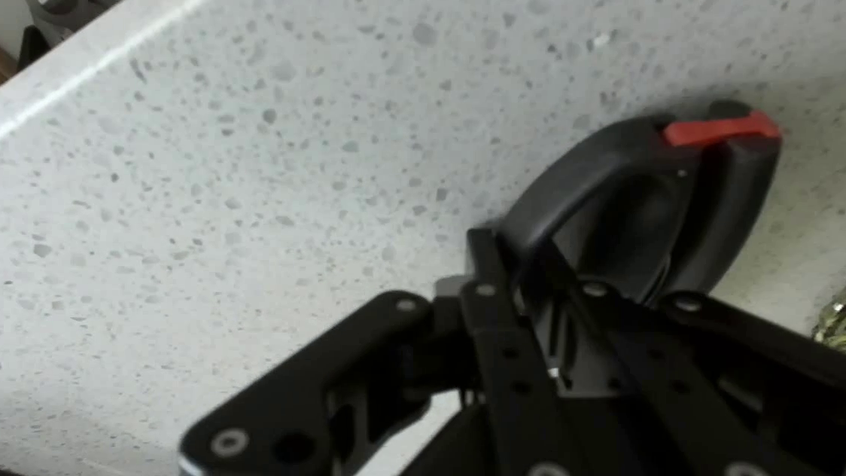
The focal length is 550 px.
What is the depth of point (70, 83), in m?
0.121
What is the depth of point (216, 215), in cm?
15.0
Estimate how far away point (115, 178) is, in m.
0.138
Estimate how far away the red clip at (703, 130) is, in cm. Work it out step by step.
Actual span ≈ 2.8 cm
Opposite edges: (662, 135), (775, 124)
Apparent span = sqrt((775 - 662)^2 + (135 - 124)^2) = 114 px
Depth = focal length * actual span / apparent span = 550 * 2.8 / 114 = 13.5 cm
